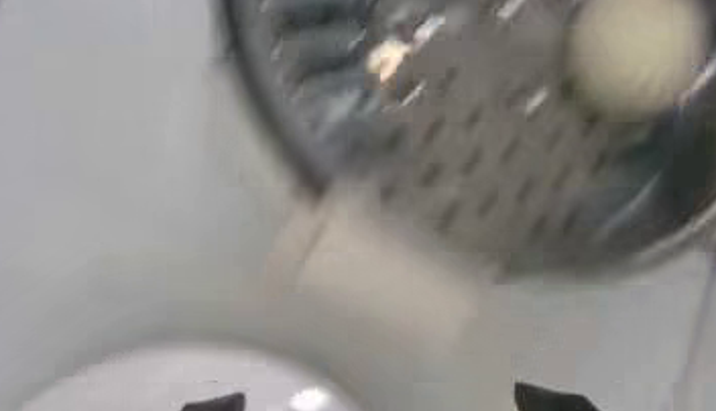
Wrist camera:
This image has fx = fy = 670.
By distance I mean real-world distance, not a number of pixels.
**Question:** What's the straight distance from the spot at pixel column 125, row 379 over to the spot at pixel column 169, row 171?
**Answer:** ~13.9 centimetres

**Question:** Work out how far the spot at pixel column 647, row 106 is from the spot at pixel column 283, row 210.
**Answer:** ~24.3 centimetres

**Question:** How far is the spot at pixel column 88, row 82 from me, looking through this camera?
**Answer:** ~44.5 centimetres

